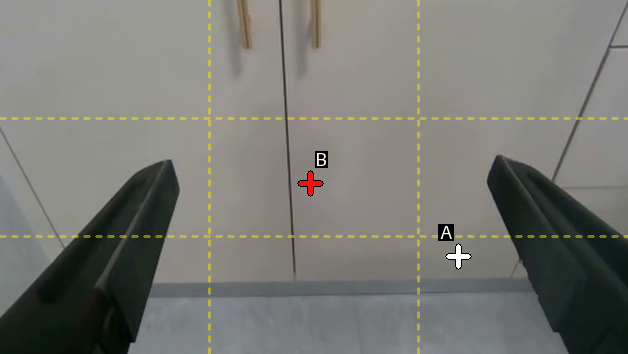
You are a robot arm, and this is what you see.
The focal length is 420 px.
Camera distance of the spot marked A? 0.752 m
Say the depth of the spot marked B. 0.647 m
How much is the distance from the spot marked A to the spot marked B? 0.311 m
